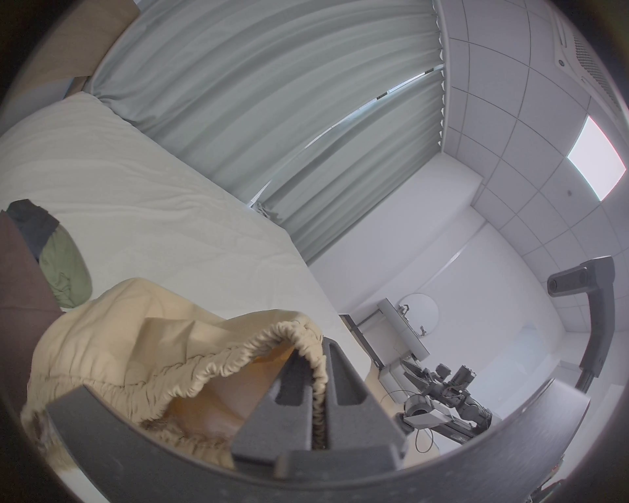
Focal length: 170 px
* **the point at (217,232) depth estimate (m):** 0.7
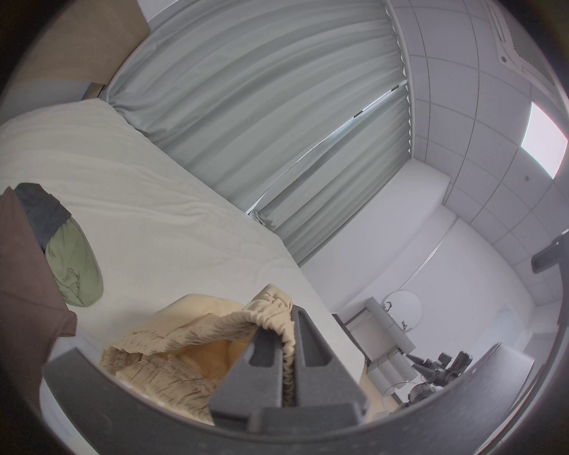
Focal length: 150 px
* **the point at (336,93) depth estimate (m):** 1.0
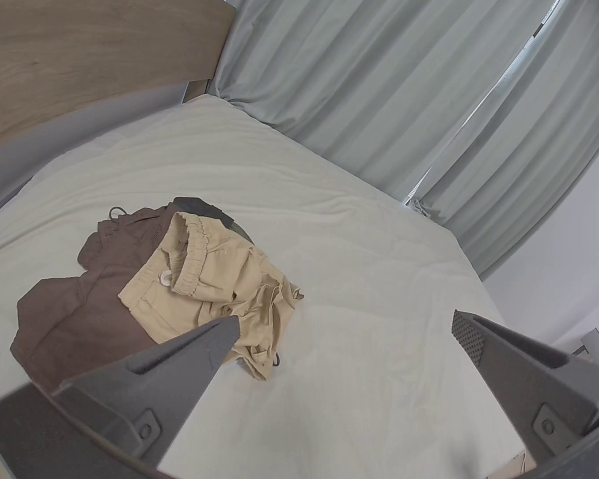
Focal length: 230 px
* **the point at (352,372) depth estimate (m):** 0.5
